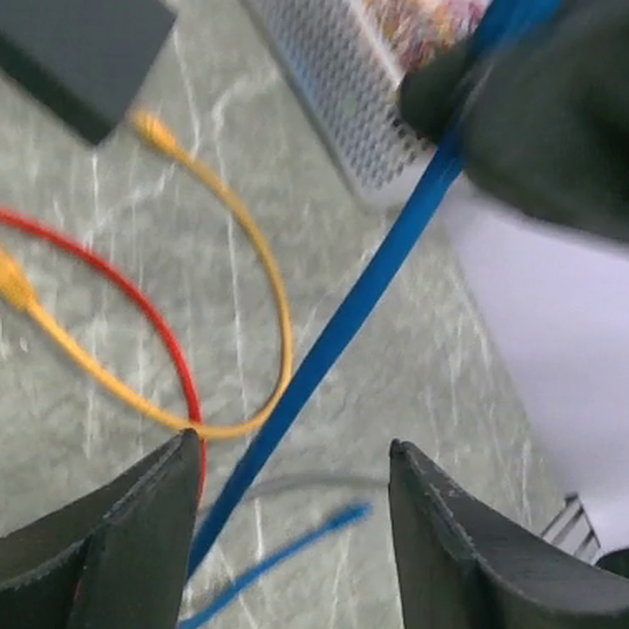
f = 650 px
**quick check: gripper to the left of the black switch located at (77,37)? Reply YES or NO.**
NO.

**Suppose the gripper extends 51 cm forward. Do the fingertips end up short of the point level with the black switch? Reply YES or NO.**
NO.

